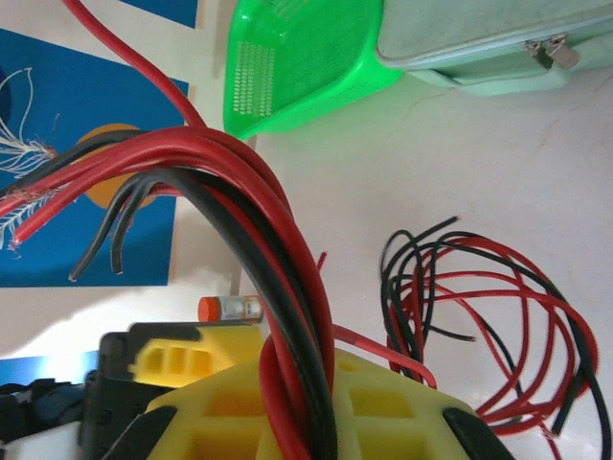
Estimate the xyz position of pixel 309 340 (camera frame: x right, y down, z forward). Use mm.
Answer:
(1, 17, 57)

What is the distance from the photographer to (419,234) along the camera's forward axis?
42.4 centimetres

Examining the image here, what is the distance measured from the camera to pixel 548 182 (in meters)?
0.318

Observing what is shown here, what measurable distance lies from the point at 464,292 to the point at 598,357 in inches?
4.55

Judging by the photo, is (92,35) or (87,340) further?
(87,340)

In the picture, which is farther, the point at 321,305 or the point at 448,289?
the point at 448,289

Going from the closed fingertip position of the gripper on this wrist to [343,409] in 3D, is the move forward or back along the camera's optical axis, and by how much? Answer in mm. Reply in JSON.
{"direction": "back", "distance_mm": 31}

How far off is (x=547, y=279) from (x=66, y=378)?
772 mm

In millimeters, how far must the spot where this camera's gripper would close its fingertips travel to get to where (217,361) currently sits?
75

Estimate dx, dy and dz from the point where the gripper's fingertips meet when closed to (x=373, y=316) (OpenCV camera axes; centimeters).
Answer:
(8.4, 7.5, 37.8)

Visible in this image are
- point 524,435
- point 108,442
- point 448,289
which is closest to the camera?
point 108,442

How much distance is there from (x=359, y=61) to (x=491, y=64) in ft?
0.431

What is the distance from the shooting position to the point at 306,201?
0.609 meters

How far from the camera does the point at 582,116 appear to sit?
0.986ft

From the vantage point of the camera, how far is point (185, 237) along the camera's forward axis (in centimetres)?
78.3

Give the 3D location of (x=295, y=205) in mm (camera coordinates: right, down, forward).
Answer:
(-15, -41, 635)

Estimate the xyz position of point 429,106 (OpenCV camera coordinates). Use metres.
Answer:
(0.141, -0.139, 0.425)

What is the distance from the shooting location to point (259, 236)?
2.30 inches

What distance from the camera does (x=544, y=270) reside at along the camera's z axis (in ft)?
1.035

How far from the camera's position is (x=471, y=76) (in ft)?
1.056

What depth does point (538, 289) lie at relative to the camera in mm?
319

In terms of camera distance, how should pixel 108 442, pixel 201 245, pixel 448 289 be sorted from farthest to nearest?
pixel 201 245, pixel 448 289, pixel 108 442

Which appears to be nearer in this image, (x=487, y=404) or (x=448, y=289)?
(x=487, y=404)

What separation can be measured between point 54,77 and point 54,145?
0.112 m

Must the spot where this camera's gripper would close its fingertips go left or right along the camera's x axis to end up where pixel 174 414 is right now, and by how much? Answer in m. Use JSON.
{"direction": "left", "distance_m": 0.023}

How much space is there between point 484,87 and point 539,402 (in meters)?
0.269

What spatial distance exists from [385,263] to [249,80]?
0.430 metres
